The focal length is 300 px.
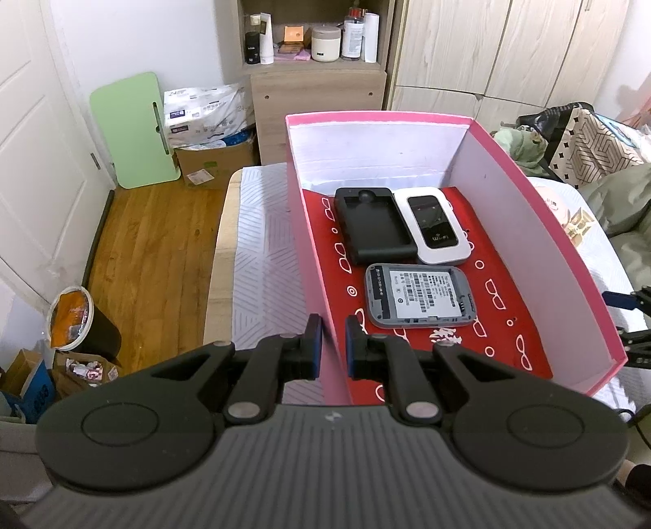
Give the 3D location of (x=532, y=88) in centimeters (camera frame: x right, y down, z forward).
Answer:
(80.5, -64.8, 88.7)

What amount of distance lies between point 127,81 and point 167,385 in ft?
4.425

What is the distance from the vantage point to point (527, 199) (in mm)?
228

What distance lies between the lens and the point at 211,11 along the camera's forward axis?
2.585ft

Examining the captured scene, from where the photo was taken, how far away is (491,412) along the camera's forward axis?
0.177 ft

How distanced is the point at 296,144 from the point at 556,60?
1.231 m

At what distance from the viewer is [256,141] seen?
3.776 ft

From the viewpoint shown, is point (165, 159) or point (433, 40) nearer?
point (433, 40)

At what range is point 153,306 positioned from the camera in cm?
95.7

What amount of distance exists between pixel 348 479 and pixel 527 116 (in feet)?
4.544

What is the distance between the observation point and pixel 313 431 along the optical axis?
54 mm

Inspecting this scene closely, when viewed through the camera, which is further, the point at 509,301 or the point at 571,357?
the point at 509,301

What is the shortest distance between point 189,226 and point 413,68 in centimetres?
103.6

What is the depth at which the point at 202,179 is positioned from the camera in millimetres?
1235

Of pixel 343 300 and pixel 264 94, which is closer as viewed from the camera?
pixel 343 300

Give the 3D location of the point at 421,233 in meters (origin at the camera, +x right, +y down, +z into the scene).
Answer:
(0.086, -0.017, 0.280)

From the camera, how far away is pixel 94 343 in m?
0.712

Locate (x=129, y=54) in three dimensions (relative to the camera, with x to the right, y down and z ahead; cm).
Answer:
(-80.3, -78.3, 81.7)

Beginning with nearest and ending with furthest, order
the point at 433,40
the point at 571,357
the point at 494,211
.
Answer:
1. the point at 571,357
2. the point at 494,211
3. the point at 433,40

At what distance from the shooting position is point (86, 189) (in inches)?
40.02

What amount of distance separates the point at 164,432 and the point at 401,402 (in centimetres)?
5.2

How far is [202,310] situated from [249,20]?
984 millimetres

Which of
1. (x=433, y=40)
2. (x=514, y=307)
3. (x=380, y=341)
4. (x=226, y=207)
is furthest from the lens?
(x=433, y=40)
